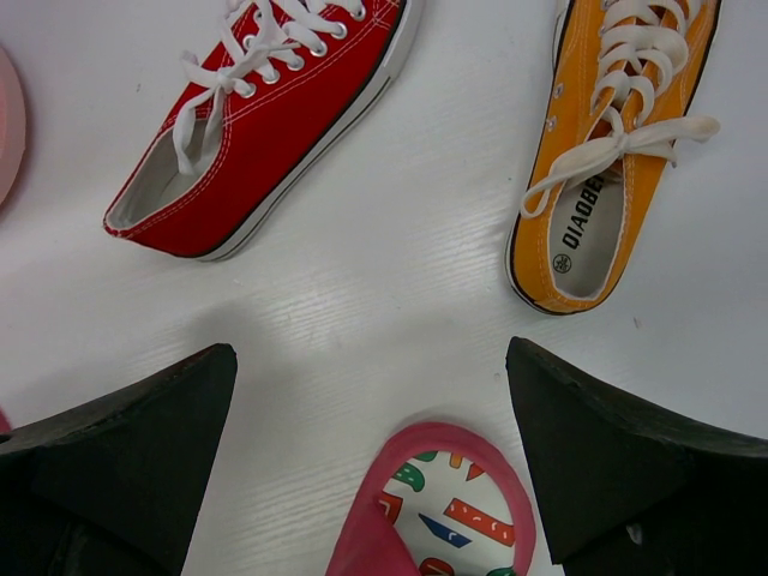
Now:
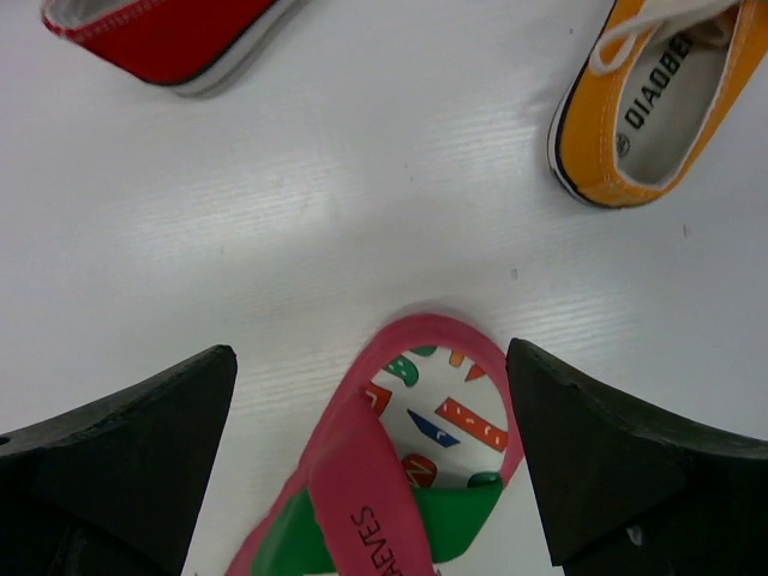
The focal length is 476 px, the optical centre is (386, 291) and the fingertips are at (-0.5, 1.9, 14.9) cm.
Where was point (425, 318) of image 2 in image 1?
[425, 425]
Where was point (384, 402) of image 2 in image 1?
[397, 509]
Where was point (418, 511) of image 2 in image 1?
out of view
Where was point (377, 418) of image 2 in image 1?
[392, 525]
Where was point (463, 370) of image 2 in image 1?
[463, 470]
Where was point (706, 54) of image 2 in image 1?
[616, 187]
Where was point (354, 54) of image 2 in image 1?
[341, 214]
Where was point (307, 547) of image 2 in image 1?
out of view
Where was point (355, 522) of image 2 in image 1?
out of view
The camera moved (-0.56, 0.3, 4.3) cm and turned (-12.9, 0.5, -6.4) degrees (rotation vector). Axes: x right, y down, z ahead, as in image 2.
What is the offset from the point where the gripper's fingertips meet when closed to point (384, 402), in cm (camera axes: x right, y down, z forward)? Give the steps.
Match in image 1: (397, 509)
Lens distortion: small, but the point shifts too little to triangulate reliably
Estimated depth: about 24.6 cm
Right of the camera = (x - centre x) * depth / focal length = (384 - 386) * 24.6 / 476 = -0.1 cm
Down from the camera = (y - centre y) * depth / focal length = (402 - 291) * 24.6 / 476 = 5.7 cm
From the fingertips = (right, down, depth) - fingertips = (-0.1, 5.7, 24.6) - (-0.5, 1.9, 14.9) = (0.4, 3.8, 9.7) cm
If I closed now, would that point be between the fingertips? no
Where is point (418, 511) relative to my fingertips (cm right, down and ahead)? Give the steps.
Match in image 1: out of view, so can't triangulate
Estimated depth: about 20.8 cm
Right of the camera = (x - centre x) * depth / focal length = (418 - 386) * 20.8 / 476 = 1.4 cm
Down from the camera = (y - centre y) * depth / focal length = (511 - 291) * 20.8 / 476 = 9.6 cm
From the fingertips = (right, down, depth) - fingertips = (1.4, 9.6, 20.8) - (-0.5, 1.9, 14.9) = (1.9, 7.7, 5.9) cm
If I closed now, would that point be between the fingertips? no
